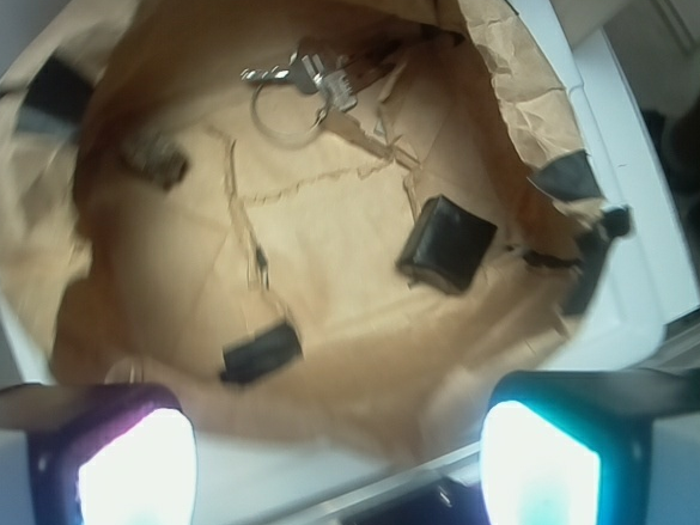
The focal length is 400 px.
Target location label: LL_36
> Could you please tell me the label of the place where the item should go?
The item should go to LL_36.
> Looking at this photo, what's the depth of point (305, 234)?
25.4 cm.
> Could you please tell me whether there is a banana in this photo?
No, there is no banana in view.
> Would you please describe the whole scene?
A light-coloured container lined with crumpled brown paper is seen from above, with black pieces holding the paper at its rim. Inside lie some keys on a metal ring, two dark blocky objects and a small greyish-brown lump. Two brightly glowing gripper fingertips show at the bottom corners of the view.
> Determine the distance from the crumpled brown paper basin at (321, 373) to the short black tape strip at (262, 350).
4.1 cm.
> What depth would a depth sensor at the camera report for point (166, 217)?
24.6 cm.
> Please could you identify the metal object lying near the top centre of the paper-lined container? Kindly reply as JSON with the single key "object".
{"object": "keys on a key ring"}
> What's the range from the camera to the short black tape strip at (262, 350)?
24.6 cm.
